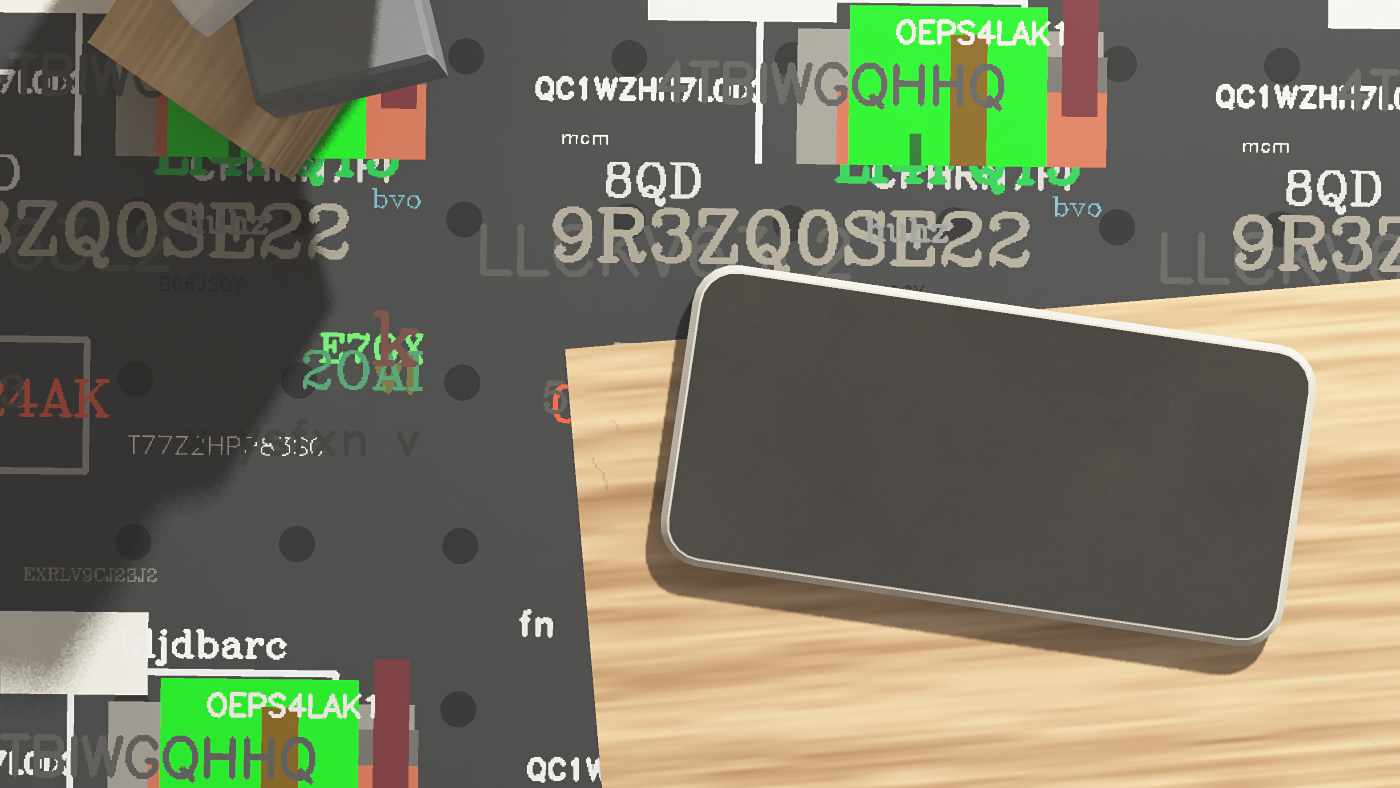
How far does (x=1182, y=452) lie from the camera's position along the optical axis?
84.1 cm

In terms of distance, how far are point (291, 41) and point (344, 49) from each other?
1.1 centimetres

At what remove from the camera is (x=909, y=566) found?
0.841m

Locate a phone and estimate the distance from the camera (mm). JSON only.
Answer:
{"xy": [988, 455], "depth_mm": 841}

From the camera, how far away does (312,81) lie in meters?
0.760

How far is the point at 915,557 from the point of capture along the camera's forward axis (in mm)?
841

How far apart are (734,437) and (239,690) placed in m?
0.131

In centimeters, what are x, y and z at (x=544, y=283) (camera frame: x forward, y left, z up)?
(85.0, 3.7, 2.6)

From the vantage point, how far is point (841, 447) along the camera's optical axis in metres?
0.841

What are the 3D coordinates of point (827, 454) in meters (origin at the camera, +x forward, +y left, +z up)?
(0.841, -0.030, -0.014)

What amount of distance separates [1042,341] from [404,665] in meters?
0.168

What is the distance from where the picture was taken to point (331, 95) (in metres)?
0.781

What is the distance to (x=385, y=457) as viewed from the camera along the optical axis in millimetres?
849

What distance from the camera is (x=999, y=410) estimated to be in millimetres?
841

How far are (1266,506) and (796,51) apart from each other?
0.153 meters
